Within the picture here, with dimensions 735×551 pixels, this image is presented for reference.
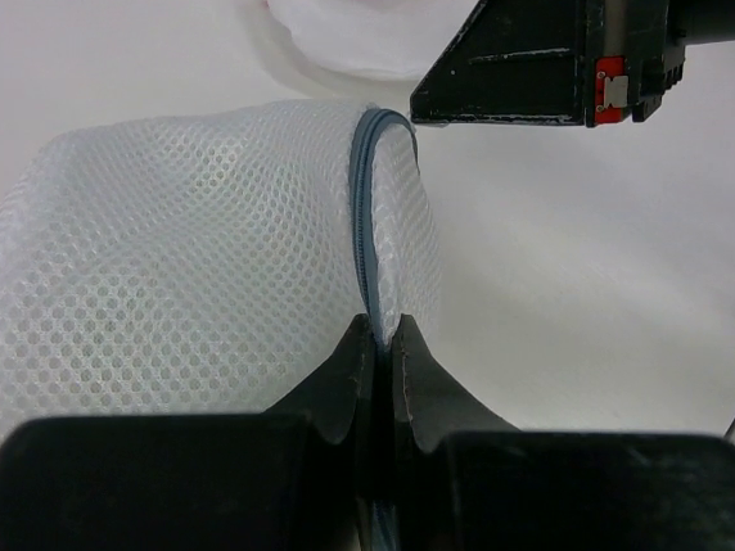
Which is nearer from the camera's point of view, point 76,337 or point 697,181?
point 76,337

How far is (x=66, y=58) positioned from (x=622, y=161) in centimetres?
45.7

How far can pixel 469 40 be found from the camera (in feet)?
0.63

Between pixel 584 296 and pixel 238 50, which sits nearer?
pixel 584 296

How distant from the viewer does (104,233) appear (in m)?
0.18

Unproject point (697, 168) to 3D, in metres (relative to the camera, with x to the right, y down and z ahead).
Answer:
(0.261, -0.084, 0.385)

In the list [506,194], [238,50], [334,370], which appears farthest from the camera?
[238,50]

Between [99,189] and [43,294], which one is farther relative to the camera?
[99,189]

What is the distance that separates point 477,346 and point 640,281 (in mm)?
129

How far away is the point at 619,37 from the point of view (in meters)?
0.14

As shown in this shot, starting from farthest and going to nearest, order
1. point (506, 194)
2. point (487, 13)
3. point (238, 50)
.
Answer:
1. point (238, 50)
2. point (506, 194)
3. point (487, 13)

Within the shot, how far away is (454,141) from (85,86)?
29.6 cm

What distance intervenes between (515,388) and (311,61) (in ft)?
0.91

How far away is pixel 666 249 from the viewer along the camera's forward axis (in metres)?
0.36

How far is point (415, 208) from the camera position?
0.17 meters

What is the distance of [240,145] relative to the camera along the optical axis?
19.8 cm

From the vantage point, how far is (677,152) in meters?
0.39

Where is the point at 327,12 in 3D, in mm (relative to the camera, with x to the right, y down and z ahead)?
(-31, -203, 380)

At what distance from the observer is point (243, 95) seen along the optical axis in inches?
15.75

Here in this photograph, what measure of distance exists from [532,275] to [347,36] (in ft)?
0.74

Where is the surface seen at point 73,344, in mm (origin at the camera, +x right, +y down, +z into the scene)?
(-92, 22, 159)

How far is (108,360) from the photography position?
15.8cm

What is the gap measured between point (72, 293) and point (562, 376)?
27.5 centimetres
